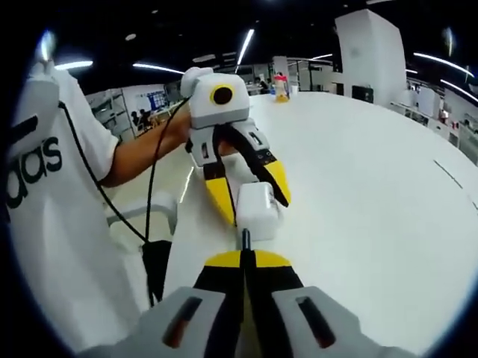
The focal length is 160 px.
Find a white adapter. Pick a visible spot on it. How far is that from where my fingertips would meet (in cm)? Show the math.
Where the fingertips would meet: at (260, 246), depth: about 12.8 cm
White adapter: at (258, 209), depth: about 13.6 cm
Ahead = object depth - fingertip depth = 13.6 - 12.8 = 0.8 cm
Right of the fingertips: about -0.2 cm
Down from the fingertips: about -3.2 cm
Distance = sqrt(ahead^2 + right^2 + down^2) = sqrt(0.8^2 + (-0.2)^2 + (-3.2)^2) = 3.3 cm
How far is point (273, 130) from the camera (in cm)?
40.0
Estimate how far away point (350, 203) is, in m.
0.157
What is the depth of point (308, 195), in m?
0.183
